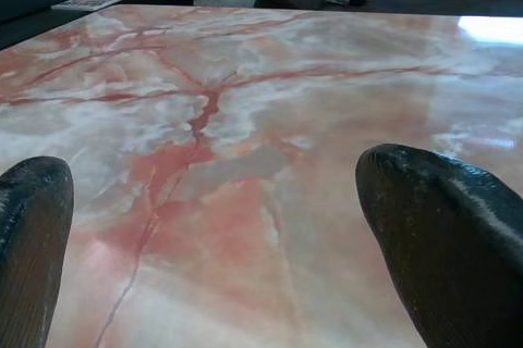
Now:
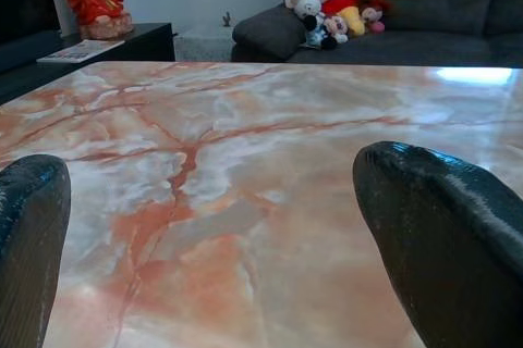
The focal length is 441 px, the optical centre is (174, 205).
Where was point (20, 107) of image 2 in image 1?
[34, 47]
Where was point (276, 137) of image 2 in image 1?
[304, 83]
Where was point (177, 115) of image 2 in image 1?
[198, 59]
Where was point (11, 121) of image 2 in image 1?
[25, 60]
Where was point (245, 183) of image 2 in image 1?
[270, 128]
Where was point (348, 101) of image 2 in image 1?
[382, 49]
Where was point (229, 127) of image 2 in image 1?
[254, 72]
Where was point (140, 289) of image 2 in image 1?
[157, 228]
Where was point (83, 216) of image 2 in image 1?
[98, 155]
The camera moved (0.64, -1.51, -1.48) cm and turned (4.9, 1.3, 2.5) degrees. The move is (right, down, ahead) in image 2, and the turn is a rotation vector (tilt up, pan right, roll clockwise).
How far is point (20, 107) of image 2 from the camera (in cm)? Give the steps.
Match in image 1: (34, 47)
Lens distortion: small
With the camera's turn undone = (34, 47) rotated by (-4.9, -1.3, -2.5) degrees = (21, 94)
Parallax in y = 94 - 107 = -13 px
Pixels from centre = 94 - 205 = -111 px
Depth = (focal length · move down - pixels from centre · move ahead) / parallax = (441 · (-1.51) - (-111) · (-1.48)) / (-13) = (-665.91 - 164.28) / (-13) = -830.19 / (-13) = 63.9 cm
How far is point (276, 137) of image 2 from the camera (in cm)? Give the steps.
Match in image 1: (304, 83)
Lens distortion: small
With the camera's turn undone = (304, 83) rotated by (-4.9, -1.3, -2.5) degrees = (286, 118)
Parallax in y = 118 - 137 = -19 px
Pixels from centre = 118 - 205 = -87 px
Depth = (focal length · move down - pixels from centre · move ahead) / parallax = (441 · (-1.51) - (-87) · (-1.48)) / (-19) = (-665.91 - 128.76) / (-19) = -794.67 / (-19) = 41.8 cm
